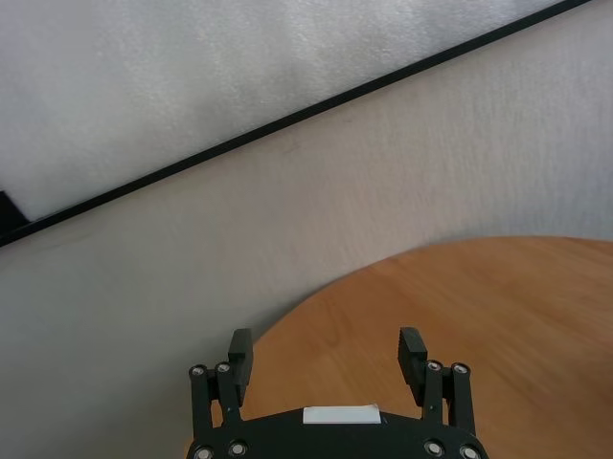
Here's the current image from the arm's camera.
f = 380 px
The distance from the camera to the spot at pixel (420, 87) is 45 cm.
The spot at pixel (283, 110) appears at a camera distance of 43 cm.
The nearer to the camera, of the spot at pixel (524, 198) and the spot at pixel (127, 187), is the spot at pixel (127, 187).
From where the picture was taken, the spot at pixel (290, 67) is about 41 cm away.
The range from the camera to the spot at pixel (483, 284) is 44 cm.
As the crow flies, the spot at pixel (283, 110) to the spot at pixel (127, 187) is 20 cm.
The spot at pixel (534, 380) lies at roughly 33 cm from the camera.
